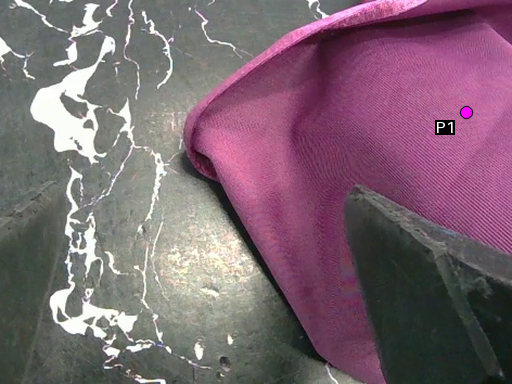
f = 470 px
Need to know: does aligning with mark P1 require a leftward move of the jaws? No
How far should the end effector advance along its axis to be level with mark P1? ~8 mm
